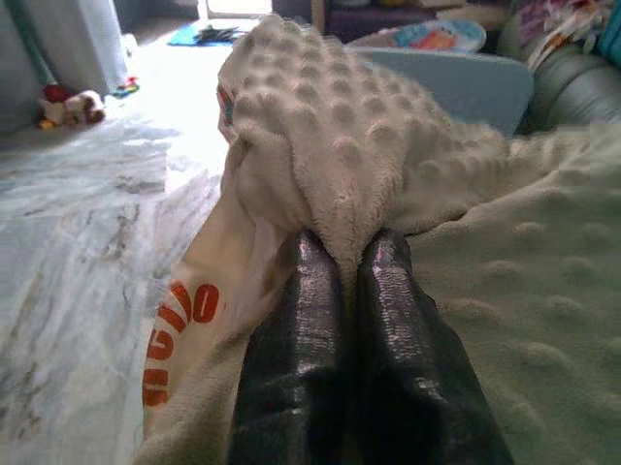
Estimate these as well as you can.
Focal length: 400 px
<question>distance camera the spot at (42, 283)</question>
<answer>about 43.4 inches</answer>
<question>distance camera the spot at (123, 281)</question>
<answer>about 43.6 inches</answer>
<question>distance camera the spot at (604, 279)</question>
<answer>about 4.3 inches</answer>
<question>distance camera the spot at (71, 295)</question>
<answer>about 42.2 inches</answer>
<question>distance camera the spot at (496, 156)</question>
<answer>about 6.4 inches</answer>
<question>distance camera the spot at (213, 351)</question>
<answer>about 3.7 inches</answer>
